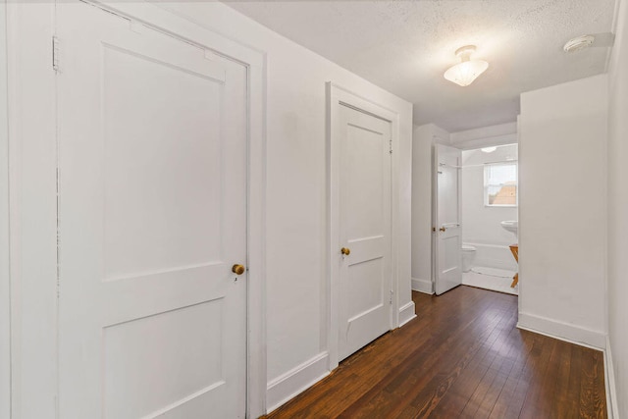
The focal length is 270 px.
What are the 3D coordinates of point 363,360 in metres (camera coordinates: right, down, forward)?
(0.41, 1.25, 2.27)

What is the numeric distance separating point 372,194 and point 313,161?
797 millimetres

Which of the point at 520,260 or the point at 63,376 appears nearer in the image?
the point at 63,376

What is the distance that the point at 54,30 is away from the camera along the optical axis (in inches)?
41.5

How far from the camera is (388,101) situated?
2752 millimetres

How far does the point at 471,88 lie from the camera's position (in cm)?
269

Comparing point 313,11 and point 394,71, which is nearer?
point 313,11

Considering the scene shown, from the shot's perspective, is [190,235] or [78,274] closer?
[78,274]

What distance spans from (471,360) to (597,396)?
28.3 inches

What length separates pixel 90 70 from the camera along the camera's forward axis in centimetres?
113

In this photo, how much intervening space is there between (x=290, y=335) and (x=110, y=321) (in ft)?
3.46

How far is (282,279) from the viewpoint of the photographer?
1.81m

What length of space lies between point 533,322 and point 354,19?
3.18 meters

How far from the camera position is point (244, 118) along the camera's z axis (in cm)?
162

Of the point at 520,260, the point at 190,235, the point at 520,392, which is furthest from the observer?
the point at 520,260

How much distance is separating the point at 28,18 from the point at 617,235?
2959mm

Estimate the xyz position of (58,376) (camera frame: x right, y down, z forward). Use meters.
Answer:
(-1.00, 0.65, 1.07)

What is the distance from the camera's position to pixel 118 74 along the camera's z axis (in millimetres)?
1203

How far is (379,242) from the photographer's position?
263cm

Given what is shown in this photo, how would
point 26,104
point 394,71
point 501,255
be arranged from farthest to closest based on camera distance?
point 501,255 → point 394,71 → point 26,104

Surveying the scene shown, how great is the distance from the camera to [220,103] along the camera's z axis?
153 cm

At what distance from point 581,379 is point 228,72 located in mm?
3171

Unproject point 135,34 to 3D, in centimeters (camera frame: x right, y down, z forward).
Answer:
(-81, -79, 124)
